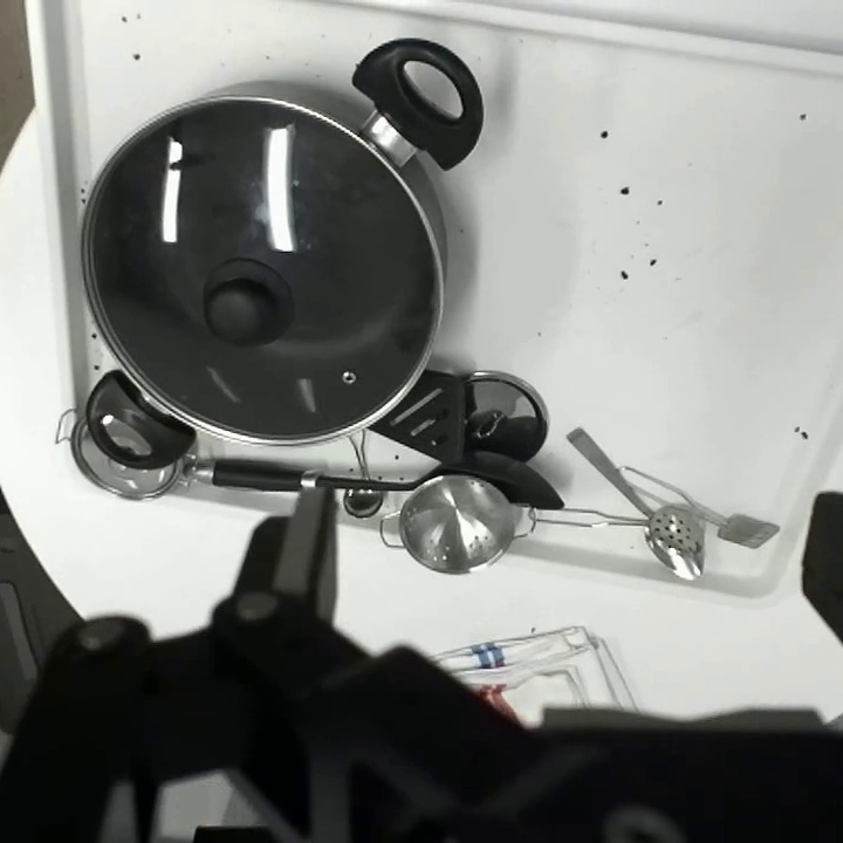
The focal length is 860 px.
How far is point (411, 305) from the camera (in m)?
0.591
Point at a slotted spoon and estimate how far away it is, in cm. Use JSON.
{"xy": [674, 540], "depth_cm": 70.7}
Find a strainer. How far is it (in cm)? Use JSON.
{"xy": [459, 523], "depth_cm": 69.7}
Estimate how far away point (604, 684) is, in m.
0.841
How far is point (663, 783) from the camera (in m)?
0.088
